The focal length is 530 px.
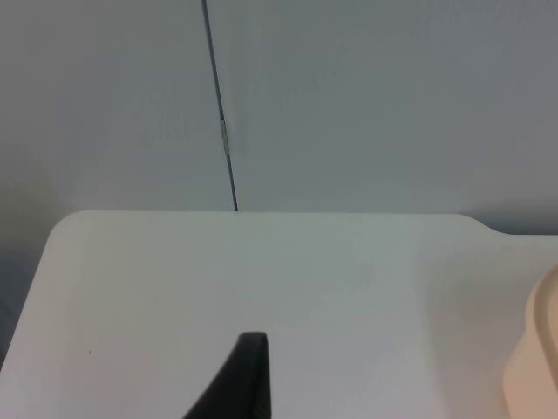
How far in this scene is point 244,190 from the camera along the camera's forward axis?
622 millimetres

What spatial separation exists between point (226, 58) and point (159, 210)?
242 millimetres

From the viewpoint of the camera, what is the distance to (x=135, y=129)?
21.69 inches

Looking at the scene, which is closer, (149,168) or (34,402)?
(34,402)

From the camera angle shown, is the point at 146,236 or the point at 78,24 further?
the point at 146,236

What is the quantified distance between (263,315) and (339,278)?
94 millimetres

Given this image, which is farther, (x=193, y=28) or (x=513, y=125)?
(x=513, y=125)

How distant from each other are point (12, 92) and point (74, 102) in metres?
0.057

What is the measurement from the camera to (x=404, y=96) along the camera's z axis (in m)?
0.506

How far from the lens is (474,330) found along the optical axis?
546mm

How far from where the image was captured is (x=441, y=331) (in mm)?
546

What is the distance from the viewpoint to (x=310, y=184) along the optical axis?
610mm

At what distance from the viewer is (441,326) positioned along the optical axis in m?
0.549

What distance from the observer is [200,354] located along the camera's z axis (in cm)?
53.3

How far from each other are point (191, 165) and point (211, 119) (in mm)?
75

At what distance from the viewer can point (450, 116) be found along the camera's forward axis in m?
0.523

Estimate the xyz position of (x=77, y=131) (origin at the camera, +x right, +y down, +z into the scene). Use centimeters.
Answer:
(-21.1, -9.0, 55.5)

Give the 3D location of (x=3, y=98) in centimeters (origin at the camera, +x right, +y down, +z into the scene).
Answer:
(-27.0, -11.7, 52.2)

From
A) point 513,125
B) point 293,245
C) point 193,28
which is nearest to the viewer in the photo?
point 193,28

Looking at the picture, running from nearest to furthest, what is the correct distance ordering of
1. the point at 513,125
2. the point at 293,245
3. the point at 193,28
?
the point at 193,28
the point at 513,125
the point at 293,245

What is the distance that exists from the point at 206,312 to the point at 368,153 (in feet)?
0.787

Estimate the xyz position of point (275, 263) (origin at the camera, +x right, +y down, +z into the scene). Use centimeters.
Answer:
(-0.7, 5.0, 60.2)
